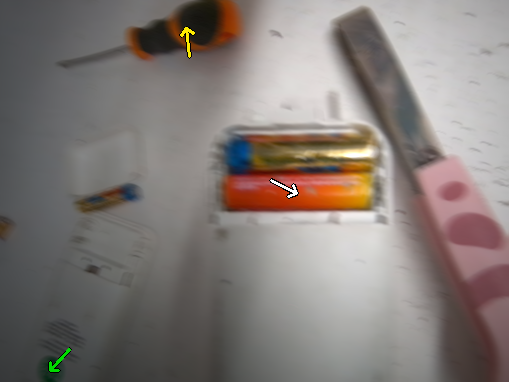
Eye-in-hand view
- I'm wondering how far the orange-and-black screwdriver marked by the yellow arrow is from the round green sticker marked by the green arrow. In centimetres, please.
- About 21.4 cm apart.
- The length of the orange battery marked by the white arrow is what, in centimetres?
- Around 4.3 cm long.
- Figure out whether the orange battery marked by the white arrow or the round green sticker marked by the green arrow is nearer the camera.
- Pretty sure it's the orange battery.
